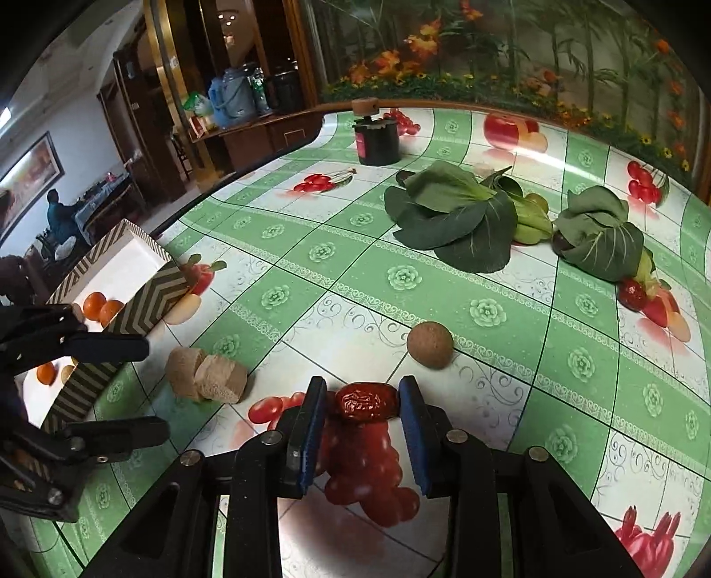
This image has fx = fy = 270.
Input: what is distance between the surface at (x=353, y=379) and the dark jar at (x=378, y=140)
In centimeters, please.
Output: roughly 28.9 cm
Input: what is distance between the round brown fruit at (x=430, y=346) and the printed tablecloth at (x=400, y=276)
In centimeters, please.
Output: roughly 6.8 cm
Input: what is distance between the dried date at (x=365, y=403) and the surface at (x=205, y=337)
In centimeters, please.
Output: roughly 12.4 cm
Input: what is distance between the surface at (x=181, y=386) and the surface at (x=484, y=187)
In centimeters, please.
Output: roughly 25.1 cm
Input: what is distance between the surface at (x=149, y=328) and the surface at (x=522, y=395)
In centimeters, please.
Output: roughly 26.7 cm
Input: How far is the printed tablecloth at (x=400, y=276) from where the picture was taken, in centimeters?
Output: roughly 17.6 cm
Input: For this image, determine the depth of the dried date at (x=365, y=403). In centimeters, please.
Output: roughly 11.3 cm
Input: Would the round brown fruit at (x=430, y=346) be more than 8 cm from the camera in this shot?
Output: yes
